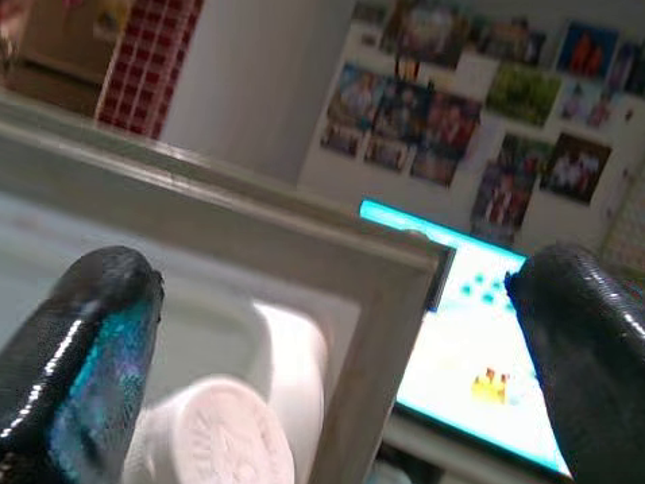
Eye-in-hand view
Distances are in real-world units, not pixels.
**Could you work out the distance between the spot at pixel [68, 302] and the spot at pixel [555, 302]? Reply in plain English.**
Looks like 7 centimetres.

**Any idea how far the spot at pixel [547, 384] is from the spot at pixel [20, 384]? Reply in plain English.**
About 8 centimetres.

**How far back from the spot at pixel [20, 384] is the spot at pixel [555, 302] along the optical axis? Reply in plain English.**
by 3 centimetres

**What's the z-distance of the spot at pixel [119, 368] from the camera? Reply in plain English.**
About 8 centimetres from the camera.

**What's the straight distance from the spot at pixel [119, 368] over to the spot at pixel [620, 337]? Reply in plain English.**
They're about 7 centimetres apart.

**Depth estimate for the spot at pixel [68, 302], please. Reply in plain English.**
Somewhere near 7 centimetres.

